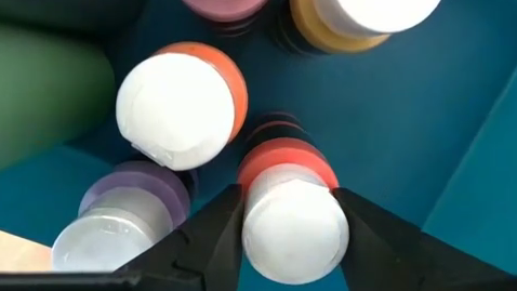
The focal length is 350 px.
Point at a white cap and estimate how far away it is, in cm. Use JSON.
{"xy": [174, 102], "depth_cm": 7.7}
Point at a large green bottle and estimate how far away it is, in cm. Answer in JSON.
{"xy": [11, 83], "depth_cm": 8.6}
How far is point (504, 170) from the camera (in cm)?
17.1
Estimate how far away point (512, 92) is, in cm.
18.4
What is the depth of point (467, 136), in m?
0.193
